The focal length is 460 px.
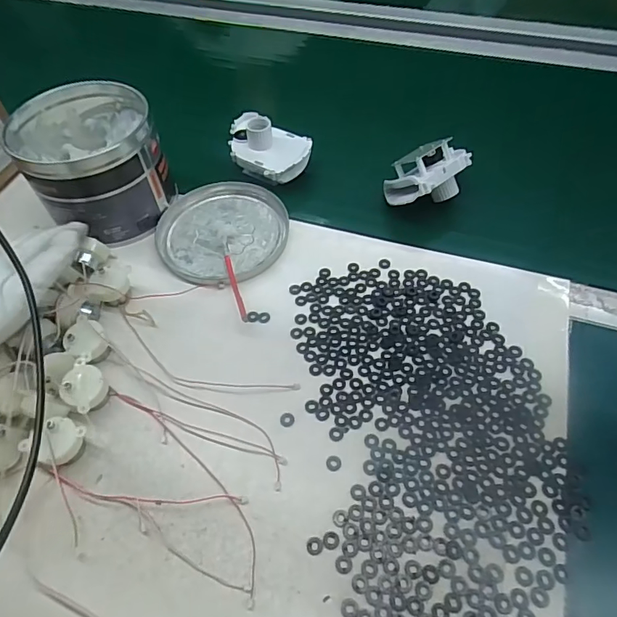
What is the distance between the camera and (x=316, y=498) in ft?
1.033

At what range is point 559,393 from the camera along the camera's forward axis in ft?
1.136

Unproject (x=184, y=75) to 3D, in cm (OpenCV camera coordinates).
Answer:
(-41.5, -78.2, 153.3)

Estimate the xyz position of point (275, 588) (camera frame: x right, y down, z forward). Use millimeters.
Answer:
(-20, 173, 283)

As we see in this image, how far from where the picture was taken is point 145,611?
0.917ft

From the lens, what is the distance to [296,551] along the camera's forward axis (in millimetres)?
296

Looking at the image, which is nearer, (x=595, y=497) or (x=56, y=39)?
(x=595, y=497)

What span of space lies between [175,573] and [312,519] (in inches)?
3.66

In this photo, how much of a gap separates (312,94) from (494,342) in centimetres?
147.2

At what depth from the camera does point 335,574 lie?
0.287 metres

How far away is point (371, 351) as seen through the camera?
1.239 ft

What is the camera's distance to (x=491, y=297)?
1.309ft

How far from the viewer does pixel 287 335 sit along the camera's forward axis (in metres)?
0.390

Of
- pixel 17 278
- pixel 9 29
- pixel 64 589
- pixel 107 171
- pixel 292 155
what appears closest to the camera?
pixel 64 589

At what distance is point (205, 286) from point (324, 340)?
124 mm

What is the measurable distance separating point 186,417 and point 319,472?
4.32 inches

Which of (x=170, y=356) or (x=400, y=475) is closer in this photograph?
(x=400, y=475)

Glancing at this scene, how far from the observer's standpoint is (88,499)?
31.7cm

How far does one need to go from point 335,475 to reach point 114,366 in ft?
0.660

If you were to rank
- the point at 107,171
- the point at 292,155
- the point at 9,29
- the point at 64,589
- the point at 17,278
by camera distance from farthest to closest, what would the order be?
the point at 9,29 → the point at 292,155 → the point at 107,171 → the point at 17,278 → the point at 64,589

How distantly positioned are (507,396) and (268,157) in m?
0.329

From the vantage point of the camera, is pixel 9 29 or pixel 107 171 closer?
pixel 107 171

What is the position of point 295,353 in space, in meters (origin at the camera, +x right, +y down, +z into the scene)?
(-0.011, 0.038, 0.379)
